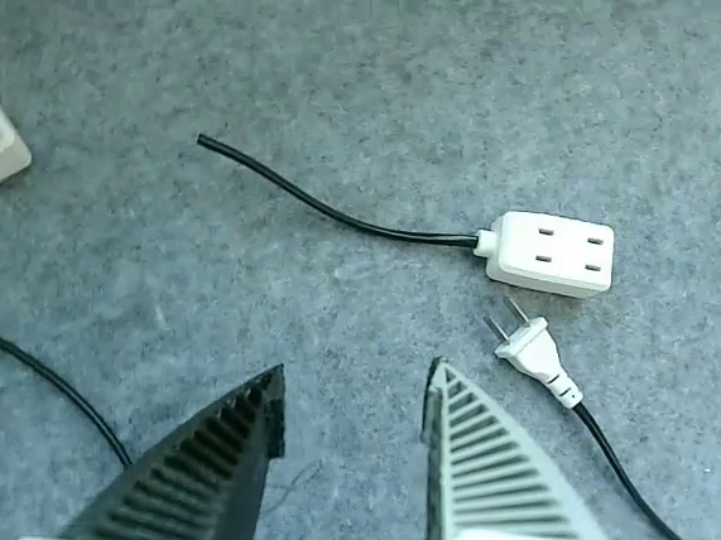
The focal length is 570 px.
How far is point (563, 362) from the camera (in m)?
0.251
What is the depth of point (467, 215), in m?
0.255
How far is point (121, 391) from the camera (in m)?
0.224
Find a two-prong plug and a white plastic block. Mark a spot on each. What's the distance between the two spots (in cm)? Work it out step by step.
Two-prong plug: at (532, 352), depth ≈ 23.9 cm
White plastic block: at (546, 252), depth ≈ 23.6 cm
Difference in the image plane ≈ 4.2 cm
Depth difference = 23.9 − 23.6 = 0.3 cm
Distance = √(difference in the image plane² + depth difference²) = √(4.2² + 0.3²) = 4.2 cm
